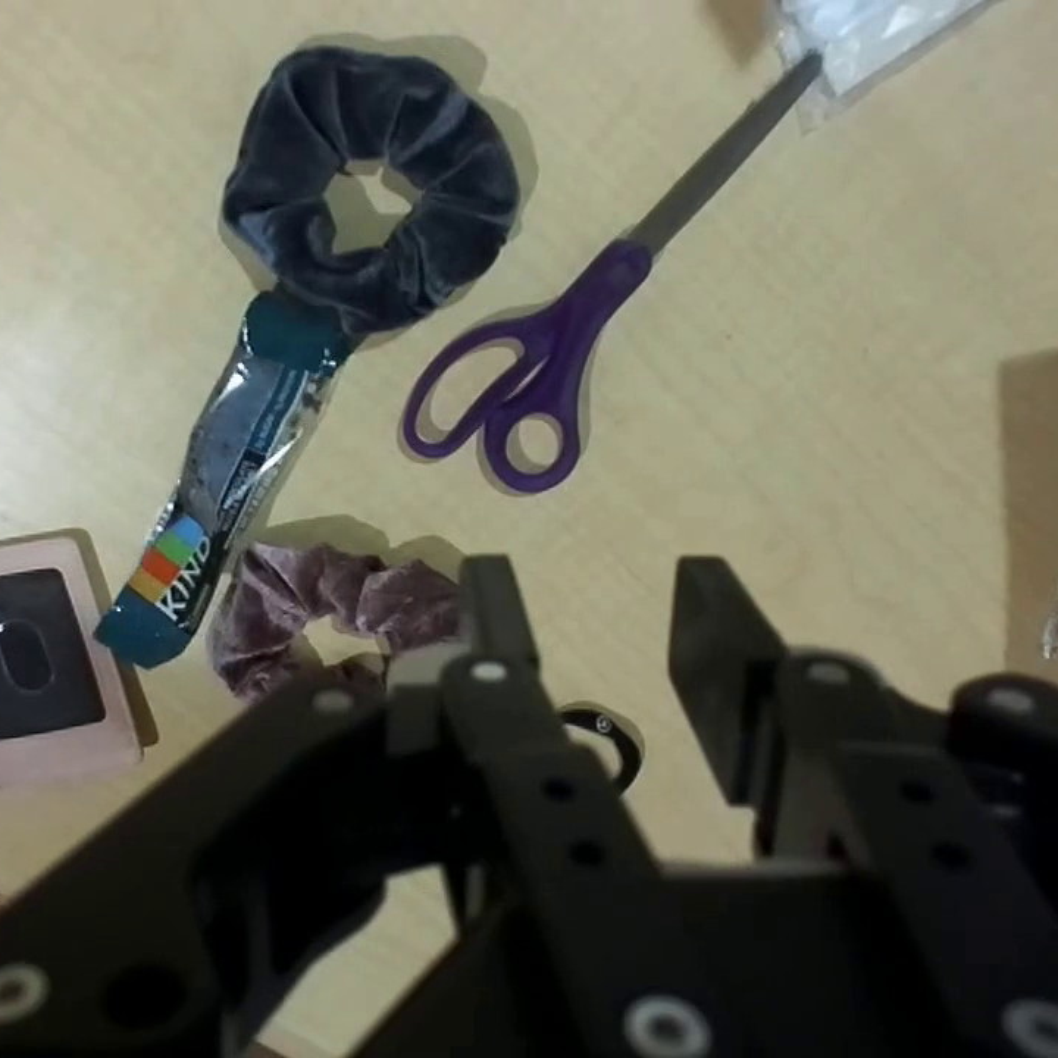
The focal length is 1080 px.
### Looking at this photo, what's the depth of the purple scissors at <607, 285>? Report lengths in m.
0.398 m

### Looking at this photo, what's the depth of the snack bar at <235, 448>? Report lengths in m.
0.418 m

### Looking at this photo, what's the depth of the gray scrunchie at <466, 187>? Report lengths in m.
0.379 m

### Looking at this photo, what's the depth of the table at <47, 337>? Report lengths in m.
0.414 m

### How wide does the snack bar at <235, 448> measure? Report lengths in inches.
1.4 in

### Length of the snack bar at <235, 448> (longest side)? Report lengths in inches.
6.2 in

